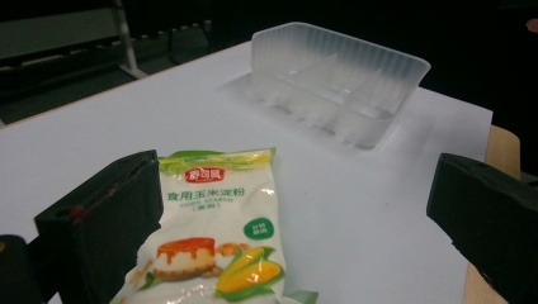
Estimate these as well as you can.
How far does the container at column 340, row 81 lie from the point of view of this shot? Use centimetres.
47.4 centimetres

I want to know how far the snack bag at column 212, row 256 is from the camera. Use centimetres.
19.2 centimetres

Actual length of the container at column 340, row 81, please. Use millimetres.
248 millimetres

